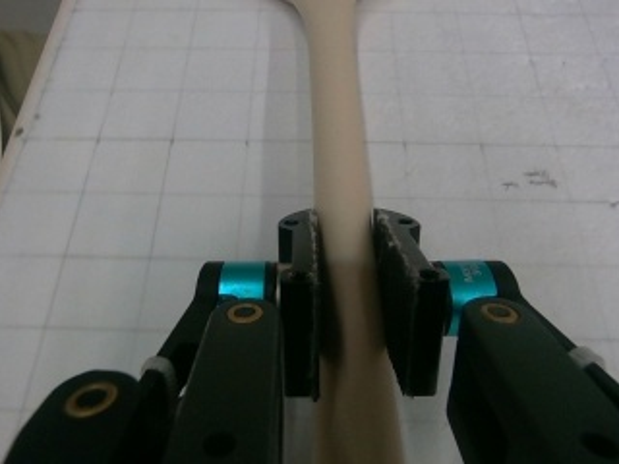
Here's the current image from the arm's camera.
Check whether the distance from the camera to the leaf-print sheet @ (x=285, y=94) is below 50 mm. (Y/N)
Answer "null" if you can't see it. null
